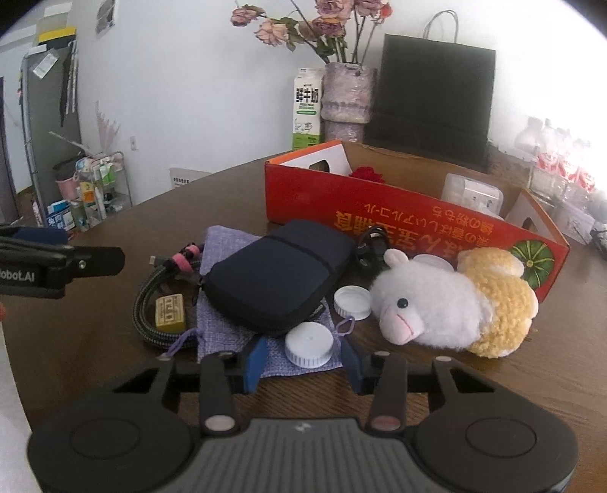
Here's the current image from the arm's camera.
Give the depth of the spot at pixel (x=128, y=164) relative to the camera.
I'd say 1395 millimetres.
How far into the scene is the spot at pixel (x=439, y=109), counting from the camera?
460 millimetres from the camera.
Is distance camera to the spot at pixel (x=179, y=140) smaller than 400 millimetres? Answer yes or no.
no
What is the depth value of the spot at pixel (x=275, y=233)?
Depth: 230 millimetres.
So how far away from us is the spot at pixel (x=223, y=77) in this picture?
I'd estimate 799 millimetres.
